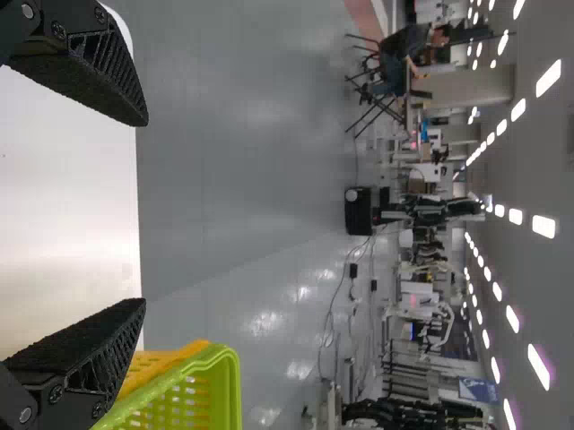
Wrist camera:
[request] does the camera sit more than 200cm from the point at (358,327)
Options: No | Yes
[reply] Yes
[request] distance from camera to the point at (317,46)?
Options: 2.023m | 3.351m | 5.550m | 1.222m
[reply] 3.351m
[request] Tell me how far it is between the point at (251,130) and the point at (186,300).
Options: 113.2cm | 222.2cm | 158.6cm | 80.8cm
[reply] 113.2cm
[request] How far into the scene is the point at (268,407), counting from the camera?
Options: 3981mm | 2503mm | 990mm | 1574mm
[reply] 2503mm
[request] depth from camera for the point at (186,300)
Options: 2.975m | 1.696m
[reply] 1.696m
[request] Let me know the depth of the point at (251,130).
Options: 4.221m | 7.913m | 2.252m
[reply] 2.252m
